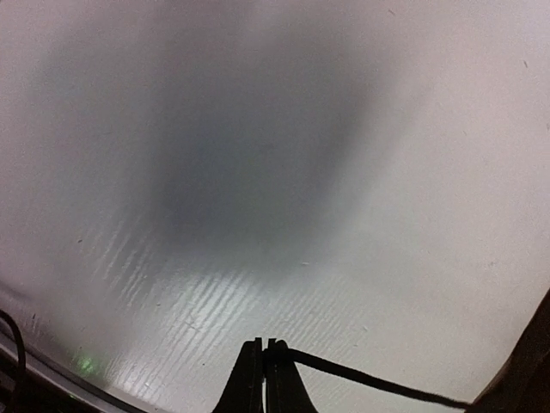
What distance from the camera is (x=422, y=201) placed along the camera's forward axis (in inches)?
5.62

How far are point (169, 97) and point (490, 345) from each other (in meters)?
0.298

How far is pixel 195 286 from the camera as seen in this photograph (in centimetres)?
13.6

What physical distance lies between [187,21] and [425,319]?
0.215m

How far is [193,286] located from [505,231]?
8.07 inches

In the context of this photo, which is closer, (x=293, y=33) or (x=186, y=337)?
(x=293, y=33)

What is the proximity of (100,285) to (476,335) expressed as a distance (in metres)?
0.263

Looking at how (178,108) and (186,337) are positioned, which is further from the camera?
(186,337)

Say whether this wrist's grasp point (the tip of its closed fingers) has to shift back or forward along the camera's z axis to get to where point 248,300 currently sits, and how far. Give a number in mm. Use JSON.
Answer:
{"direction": "forward", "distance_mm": 47}

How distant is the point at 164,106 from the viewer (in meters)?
0.118

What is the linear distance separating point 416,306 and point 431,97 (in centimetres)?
12.2

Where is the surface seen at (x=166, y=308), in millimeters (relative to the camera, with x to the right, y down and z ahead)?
(-51, 54, 136)

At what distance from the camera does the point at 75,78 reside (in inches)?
4.30

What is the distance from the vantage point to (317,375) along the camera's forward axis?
15.7 cm

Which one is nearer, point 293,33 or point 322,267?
point 293,33

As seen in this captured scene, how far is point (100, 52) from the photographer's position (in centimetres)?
10.9

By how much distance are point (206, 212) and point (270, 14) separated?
0.316ft

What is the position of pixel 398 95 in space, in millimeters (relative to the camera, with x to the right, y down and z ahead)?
(65, -53, 130)

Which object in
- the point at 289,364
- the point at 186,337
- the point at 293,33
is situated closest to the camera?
the point at 289,364

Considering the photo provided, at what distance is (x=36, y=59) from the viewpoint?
10.3cm

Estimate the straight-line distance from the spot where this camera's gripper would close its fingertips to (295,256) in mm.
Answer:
54

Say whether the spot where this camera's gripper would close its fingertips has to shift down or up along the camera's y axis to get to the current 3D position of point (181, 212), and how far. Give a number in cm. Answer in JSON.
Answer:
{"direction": "up", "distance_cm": 4.7}

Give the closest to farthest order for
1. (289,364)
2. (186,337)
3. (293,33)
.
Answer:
(289,364)
(293,33)
(186,337)

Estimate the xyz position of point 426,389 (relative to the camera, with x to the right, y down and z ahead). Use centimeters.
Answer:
(12.8, 15.2, 17.9)

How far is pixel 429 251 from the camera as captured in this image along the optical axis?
0.150m

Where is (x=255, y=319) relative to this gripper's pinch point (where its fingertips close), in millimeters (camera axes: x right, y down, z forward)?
(-7, 9, 50)

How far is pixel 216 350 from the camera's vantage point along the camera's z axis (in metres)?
0.144
